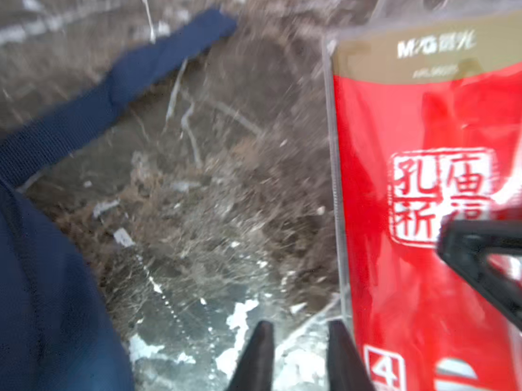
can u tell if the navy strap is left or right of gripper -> Left.
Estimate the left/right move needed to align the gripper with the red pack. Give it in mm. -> 58 millimeters right.
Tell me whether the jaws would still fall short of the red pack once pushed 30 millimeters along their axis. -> Yes.
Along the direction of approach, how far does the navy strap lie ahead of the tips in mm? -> 98 millimeters.
